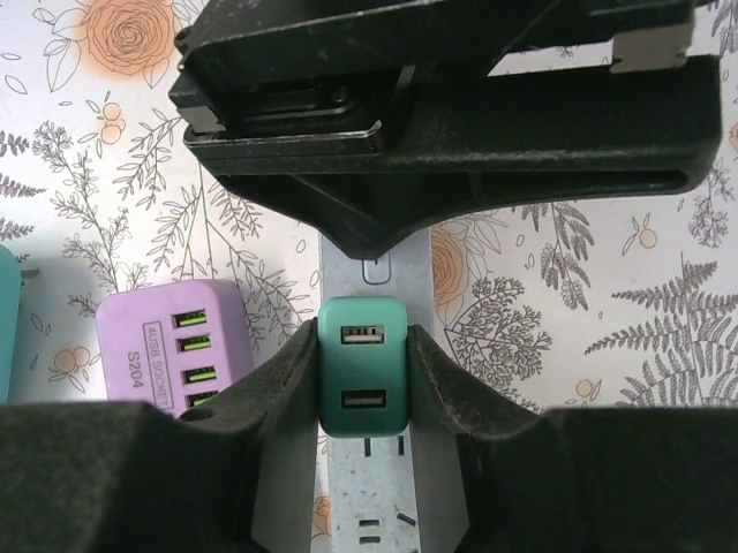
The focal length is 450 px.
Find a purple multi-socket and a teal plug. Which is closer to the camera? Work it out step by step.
Purple multi-socket: pixel (175, 346), depth ~ 17.3 cm
Teal plug: pixel (362, 328), depth ~ 12.9 cm
Depths: 12.9 < 17.3
Answer: teal plug
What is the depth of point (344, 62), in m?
0.077
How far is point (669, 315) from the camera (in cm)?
20.3
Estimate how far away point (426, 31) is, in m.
0.067
